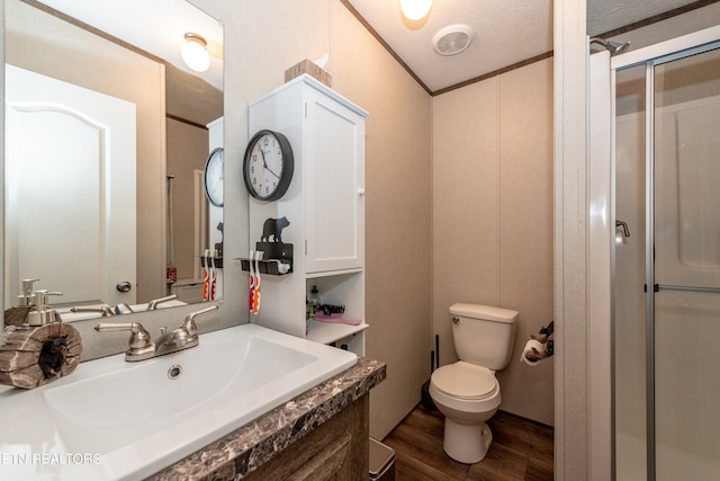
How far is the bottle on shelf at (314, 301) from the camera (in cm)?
133.9
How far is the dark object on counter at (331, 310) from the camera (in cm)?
129.0
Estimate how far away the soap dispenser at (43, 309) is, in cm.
63.3
